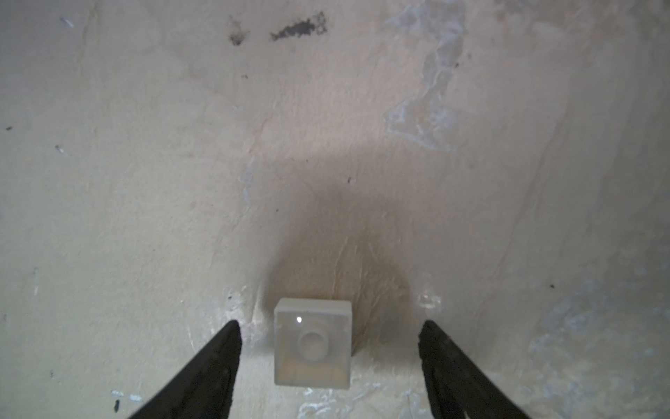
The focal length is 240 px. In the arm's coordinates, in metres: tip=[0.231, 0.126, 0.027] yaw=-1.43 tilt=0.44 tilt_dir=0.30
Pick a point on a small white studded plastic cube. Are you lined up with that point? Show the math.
Small white studded plastic cube: pixel (312, 323)
Where the gripper would land: (328, 341)
Offset right in the picture ≈ -0.006 m
Offset up in the picture ≈ 0.007 m
Picture right, in the arm's axes = (cos(yaw), sin(yaw)) = (cos(-1.43), sin(-1.43)) = (0.140, -0.990)
Picture up, in the arm's axes = (-sin(yaw), cos(yaw)) = (0.990, 0.140)
Move = offset right × picture right + offset up × picture up = -0.006 × (0.140, -0.990) + 0.007 × (0.990, 0.140) = (0.006, 0.007) m
New position = tip + move = (0.231, 0.126) + (0.006, 0.007) = (0.237, 0.133) m
Length of the move = √(0.006² + 0.007²) = 0.009 m
Lined up (within 0.02 m)? 0.009 < 0.02, so yes
